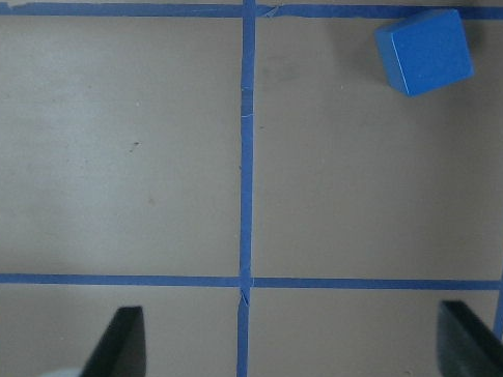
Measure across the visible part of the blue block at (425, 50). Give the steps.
True size ~ 6.0 cm
Opposite edges: (384, 65), (464, 38)
Size in the image = sqrt((464 - 384)**2 + (65 - 38)**2) = 84 px
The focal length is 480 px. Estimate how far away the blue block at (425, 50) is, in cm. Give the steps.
Depth = focal length * true size / size in the image = 480 * 6.0 / 84 = 34.3 cm
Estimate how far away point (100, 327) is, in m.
0.454
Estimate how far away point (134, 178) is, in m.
0.417
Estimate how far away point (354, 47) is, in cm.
38.7
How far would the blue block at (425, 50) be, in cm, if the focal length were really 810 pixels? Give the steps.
Depth = focal length * true size / size in the image = 810 * 6.0 / 84 = 57.9 cm
